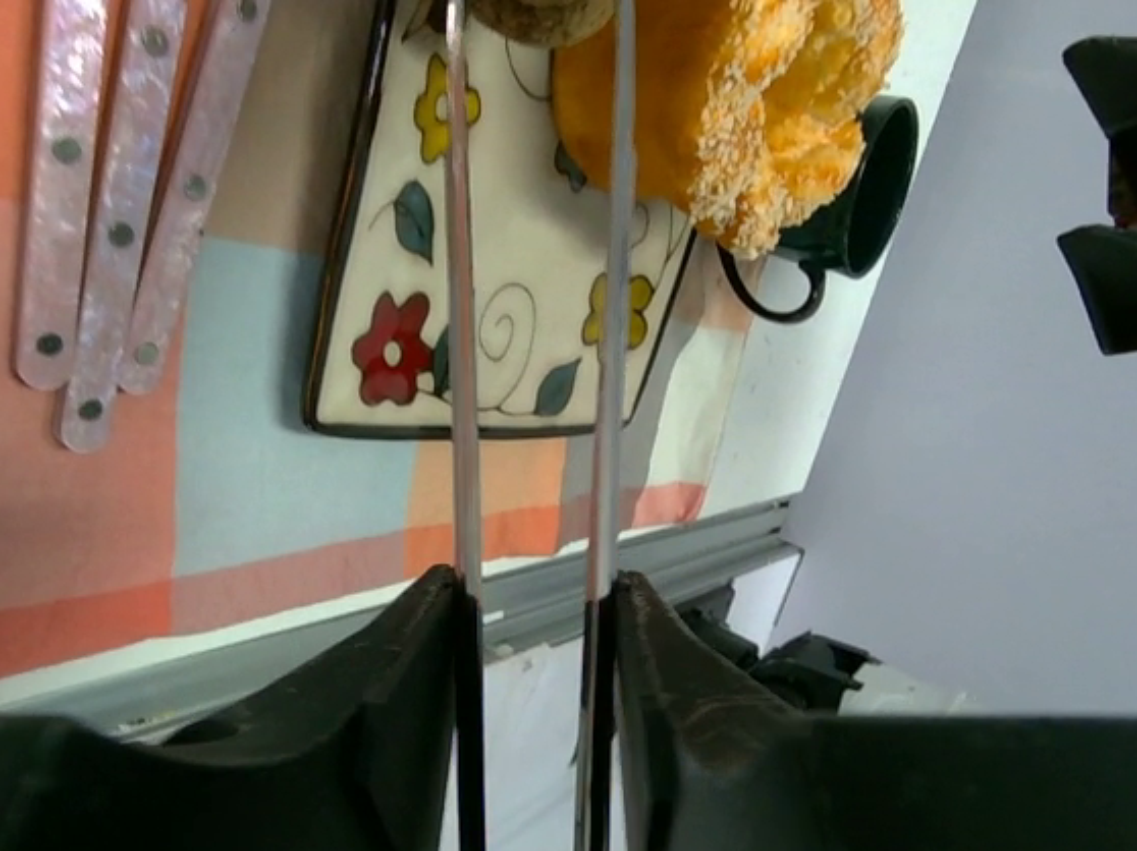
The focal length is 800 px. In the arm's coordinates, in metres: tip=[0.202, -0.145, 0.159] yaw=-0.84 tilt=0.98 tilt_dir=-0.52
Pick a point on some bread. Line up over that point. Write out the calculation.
Bread: pixel (756, 90)
Where the gripper would land: (133, 388)
Error right in the picture ≈ 0.175 m
Error up in the picture ≈ 0.059 m
Picture right, in the arm's axes = (cos(yaw), sin(yaw)) = (cos(-0.84), sin(-0.84)) = (0.667, -0.745)
Picture up, in the arm's axes = (-sin(yaw), cos(yaw)) = (0.745, 0.667)
Move = error right * picture right + error up * picture up = 0.175 * (0.667, -0.745) + 0.059 * (0.745, 0.667) = (0.161, -0.091) m
Target = tip + move = (0.202, -0.145) + (0.161, -0.091) = (0.363, -0.236) m
Length of the move = sqrt(0.161^2 + (-0.091)^2) = 0.185 m
Lined up before the move (within 0.02 m)? 0.185 >= 0.02, so no
